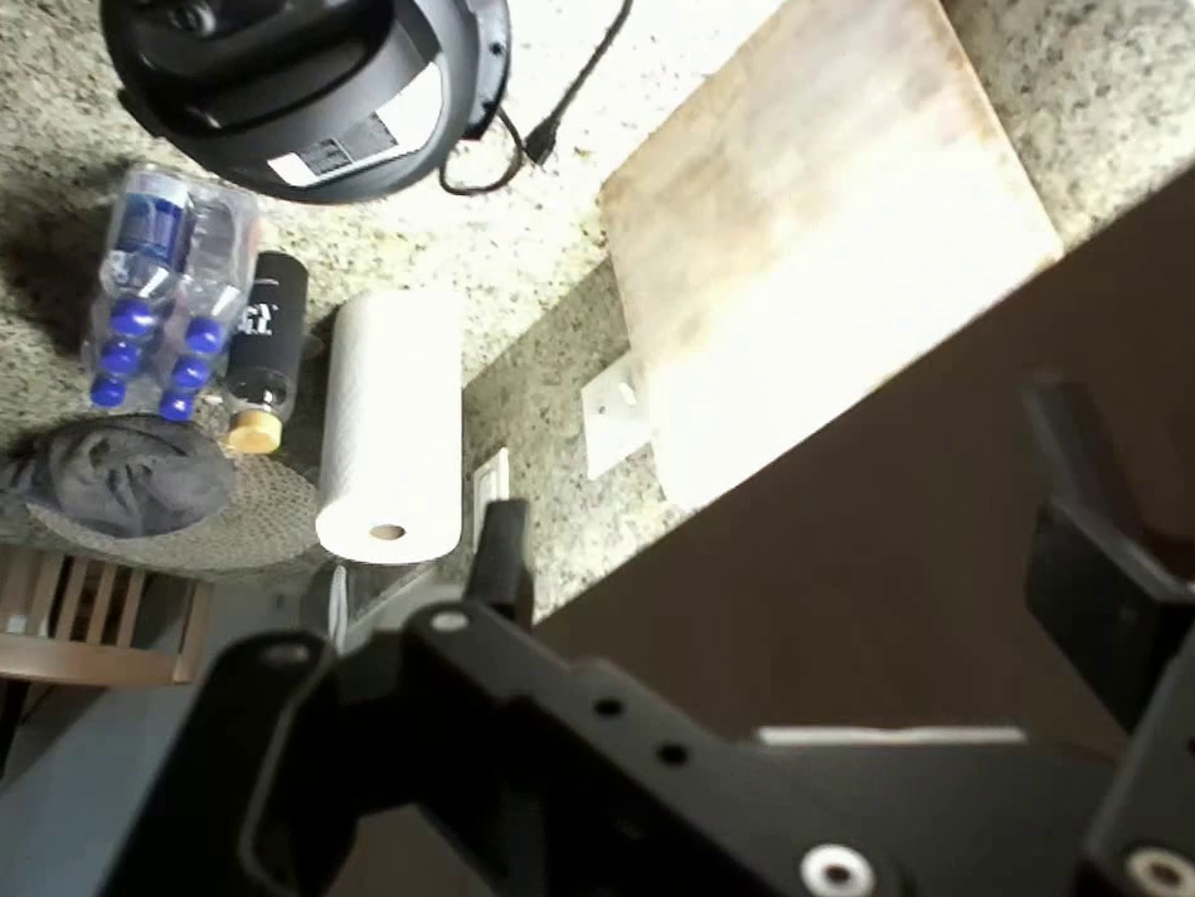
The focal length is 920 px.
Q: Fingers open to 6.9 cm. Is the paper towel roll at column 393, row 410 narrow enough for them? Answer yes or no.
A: no
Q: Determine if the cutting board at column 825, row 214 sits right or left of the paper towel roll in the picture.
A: right
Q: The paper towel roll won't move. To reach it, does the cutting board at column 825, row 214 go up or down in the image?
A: down
